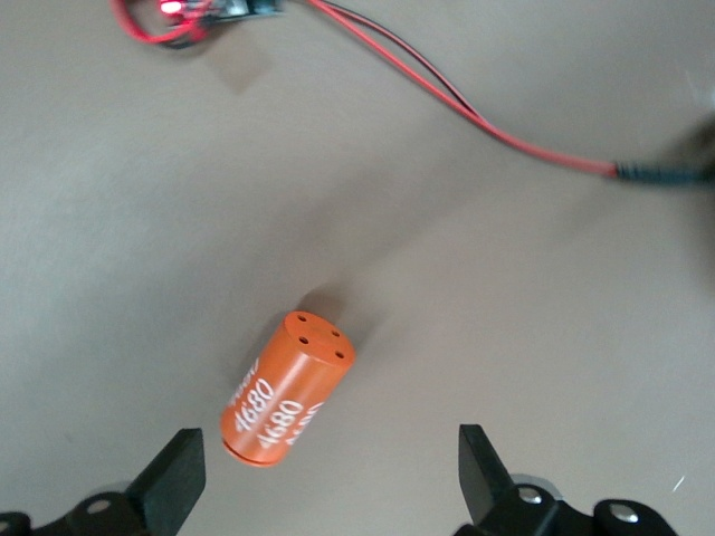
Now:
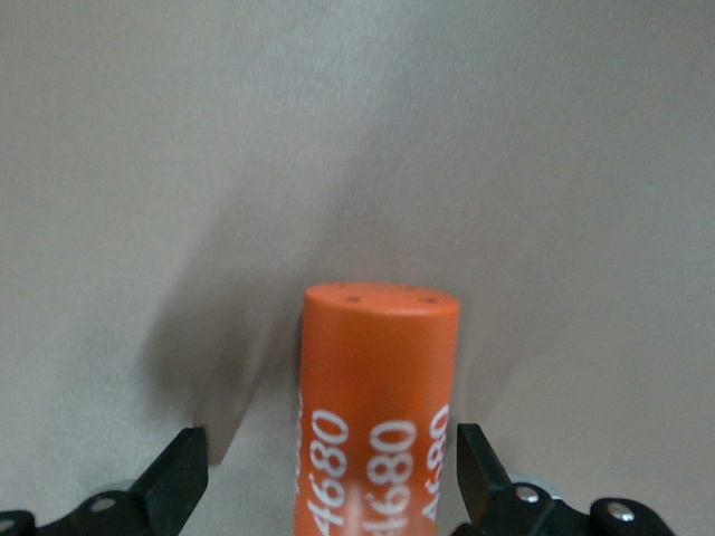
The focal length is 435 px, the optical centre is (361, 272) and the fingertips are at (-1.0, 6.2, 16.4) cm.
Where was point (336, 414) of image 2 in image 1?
[270, 386]
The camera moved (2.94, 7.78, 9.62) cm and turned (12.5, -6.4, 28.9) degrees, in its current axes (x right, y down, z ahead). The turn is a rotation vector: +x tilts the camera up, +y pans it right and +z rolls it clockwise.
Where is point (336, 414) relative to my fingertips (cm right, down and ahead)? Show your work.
Same point in image 1: (270, 386)
Lens distortion: small
With the camera's turn undone = (270, 386) rotated by (-12.5, 6.4, -28.9) degrees = (408, 511)
Shift in y = 511 - 414 = 97 px
Pixels from centre = 511 - 272 = 239 px
Depth = (focal length * move down - pixels from centre * move ahead) / shift = (435 * 7.78 - 239 * 9.62) / 97 = (3384.3 - 2299.18) / 97 = 1085.12 / 97 = 11.2 cm
Right of the camera = (x - centre x) * depth / focal length = (336 - 361) * 11.2 / 435 = -0.6 cm
Down from the camera = (y - centre y) * depth / focal length = (414 - 272) * 11.2 / 435 = 3.7 cm
Offset = (right, down, depth) - fingertips = (-0.6, 3.7, 11.2) - (-1.0, 6.2, 16.4) = (0.4, -2.5, -5.2) cm
If I closed now, would that point be between the fingertips? no
